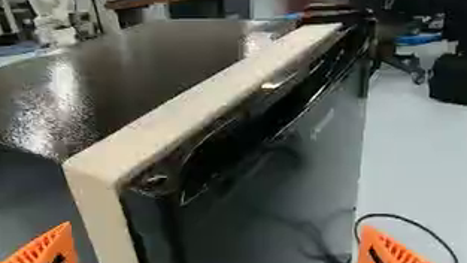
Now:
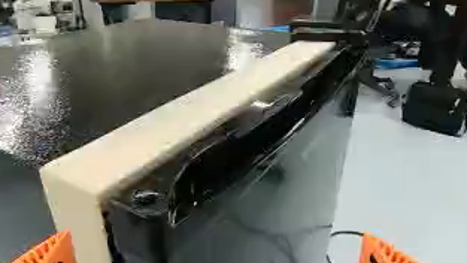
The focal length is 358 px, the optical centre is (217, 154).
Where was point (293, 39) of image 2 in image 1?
[299, 24]
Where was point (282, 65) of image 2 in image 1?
[289, 49]
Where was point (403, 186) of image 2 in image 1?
[434, 163]
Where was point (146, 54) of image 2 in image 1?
[157, 53]
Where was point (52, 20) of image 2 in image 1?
[72, 31]
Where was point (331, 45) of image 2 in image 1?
[338, 26]
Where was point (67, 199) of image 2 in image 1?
[87, 190]
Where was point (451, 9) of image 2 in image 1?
out of view
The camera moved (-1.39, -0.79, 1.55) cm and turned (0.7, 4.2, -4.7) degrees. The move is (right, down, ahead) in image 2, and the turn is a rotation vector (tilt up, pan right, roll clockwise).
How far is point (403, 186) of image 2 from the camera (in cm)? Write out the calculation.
In image 1: (434, 163)
Lens distortion: small
Without the rotation = (434, 163) rotated by (-0.7, -4.2, 4.7) degrees = (398, 183)
Shift in x = 398 - 403 = -5 px, too small to triangulate
Depth: about 164.2 cm
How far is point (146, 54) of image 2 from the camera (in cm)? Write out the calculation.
In image 1: (157, 53)
Lens distortion: small
Without the rotation = (157, 53) rotated by (-0.7, -4.2, 4.7) degrees = (138, 51)
Shift in x = 138 - 146 = -8 px, too small to triangulate
Depth: about 42.9 cm
